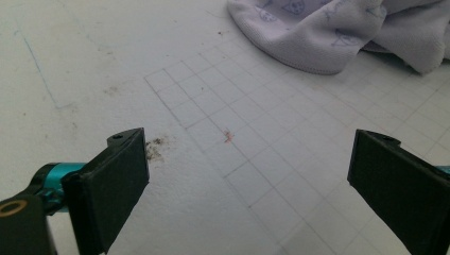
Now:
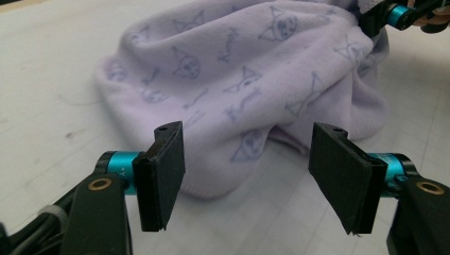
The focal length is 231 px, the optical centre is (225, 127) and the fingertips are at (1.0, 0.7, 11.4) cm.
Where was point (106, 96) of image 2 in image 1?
[233, 13]
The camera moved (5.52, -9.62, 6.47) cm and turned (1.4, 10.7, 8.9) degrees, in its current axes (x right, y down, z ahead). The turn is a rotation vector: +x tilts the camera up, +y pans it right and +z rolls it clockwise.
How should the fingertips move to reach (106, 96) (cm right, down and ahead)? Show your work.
In image 1: (233, 13)
Lens distortion: small
Corrected for the turn = (233, 13) rotated by (-1.4, -10.7, -8.9) degrees = (172, 21)
Shift in y = 21 - 96 = -75 px
Pixels from centre = 21 - 127 = -106 px
Depth = (focal length * move down - pixels from centre * move ahead) / shift = (231 * (-9.62) - (-106) * 6.47) / (-75) = (-2222.22 - (-685.82)) / (-75) = -1536.4 / (-75) = 20.5 cm
Right of the camera = (x - centre x) * depth / focal length = (106 - 225) * 20.5 / 231 = -10.6 cm
Down from the camera = (y - centre y) * depth / focal length = (96 - 127) * 20.5 / 231 = -2.8 cm
Offset = (right, down, depth) - fingertips = (-10.6, -2.8, 20.5) - (1.0, 0.7, 11.4) = (-11.6, -3.5, 9.1) cm
Between the fingers? no
